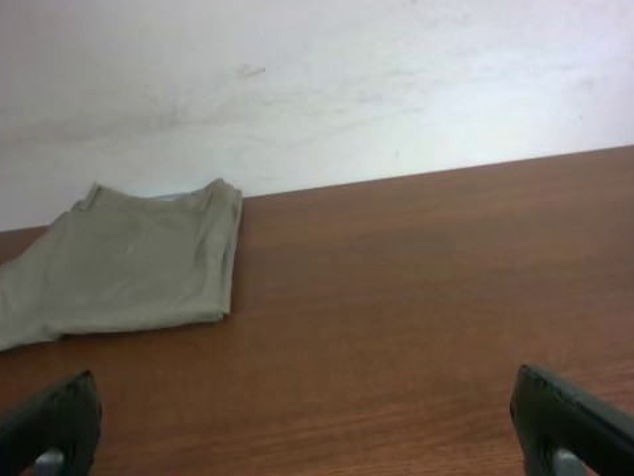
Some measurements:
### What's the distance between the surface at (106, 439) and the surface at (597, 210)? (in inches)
21

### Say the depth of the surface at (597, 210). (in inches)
19

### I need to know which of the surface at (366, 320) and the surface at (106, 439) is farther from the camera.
surface at (366, 320)

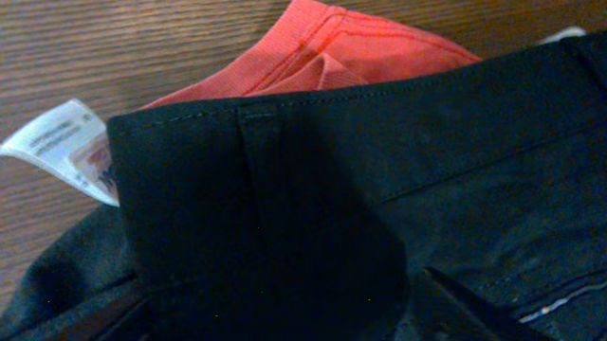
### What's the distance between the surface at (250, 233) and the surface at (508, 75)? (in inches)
5

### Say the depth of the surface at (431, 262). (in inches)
4

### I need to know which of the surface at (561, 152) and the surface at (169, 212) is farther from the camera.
surface at (561, 152)

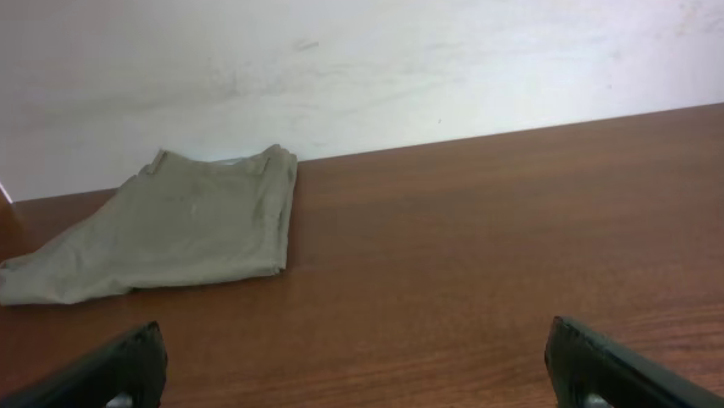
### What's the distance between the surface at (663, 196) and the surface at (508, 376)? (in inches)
12

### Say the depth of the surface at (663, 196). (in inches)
17

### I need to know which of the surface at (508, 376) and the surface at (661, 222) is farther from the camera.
surface at (661, 222)

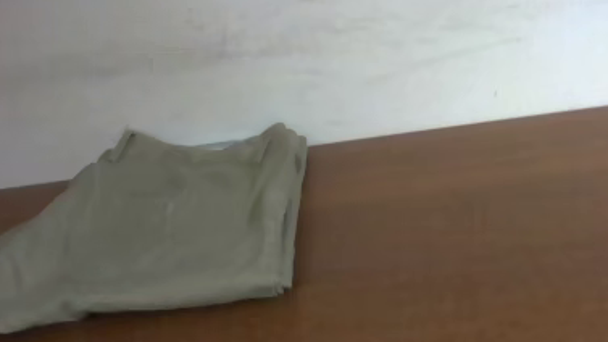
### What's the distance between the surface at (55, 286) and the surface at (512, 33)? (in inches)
20

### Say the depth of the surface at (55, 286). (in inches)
17

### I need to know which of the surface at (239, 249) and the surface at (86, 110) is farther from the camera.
surface at (86, 110)

